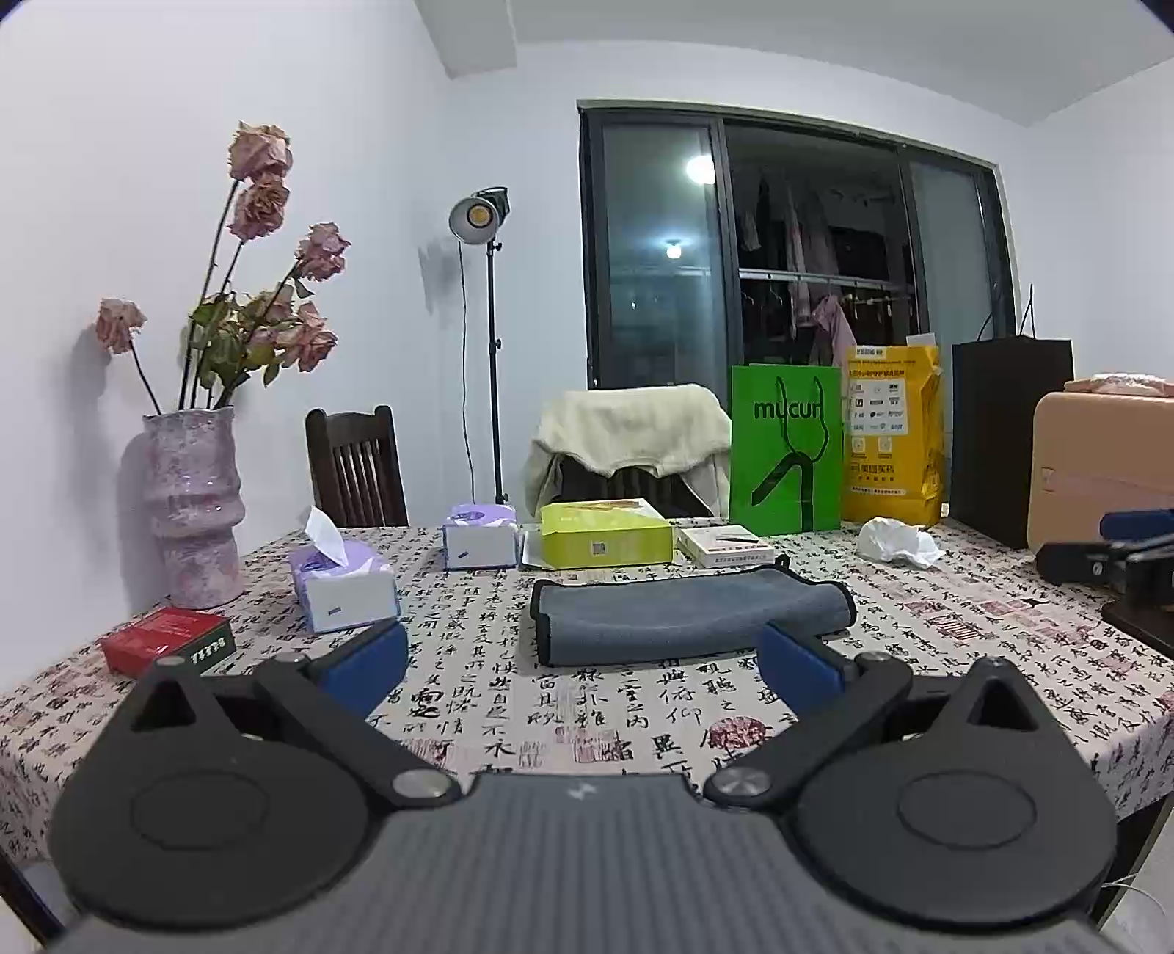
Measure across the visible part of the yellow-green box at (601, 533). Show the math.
Physical size ≈ 16.9 cm
Endpoints: (540, 537), (672, 530)
Size in pixels = √((672 − 540)² + (537 − 530)²) = 132 px
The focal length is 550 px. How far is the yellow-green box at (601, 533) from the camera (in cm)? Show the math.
Depth = focal length × physical size / size in pixels = 550 × 16.9 / 132 = 70.4 cm
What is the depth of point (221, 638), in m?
0.417
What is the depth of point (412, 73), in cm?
148.8
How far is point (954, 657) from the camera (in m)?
0.373
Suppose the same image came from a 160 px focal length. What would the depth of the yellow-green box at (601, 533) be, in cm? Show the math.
Depth = focal length × physical size / size in pixels = 160 × 16.9 / 132 = 20.5 cm
